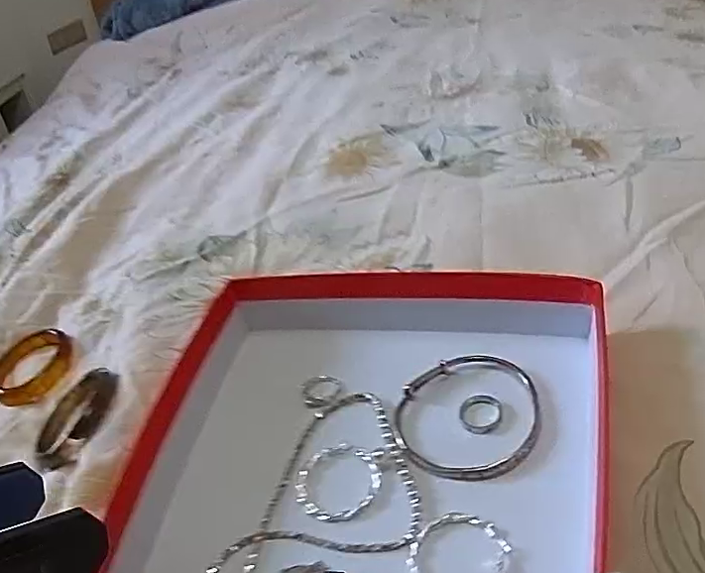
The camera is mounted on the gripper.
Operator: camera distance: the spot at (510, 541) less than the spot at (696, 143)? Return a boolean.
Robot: true
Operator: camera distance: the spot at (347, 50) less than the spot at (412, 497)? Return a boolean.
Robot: false
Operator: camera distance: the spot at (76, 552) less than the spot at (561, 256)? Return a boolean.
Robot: true
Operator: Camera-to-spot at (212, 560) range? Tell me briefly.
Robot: About 25.2 cm.
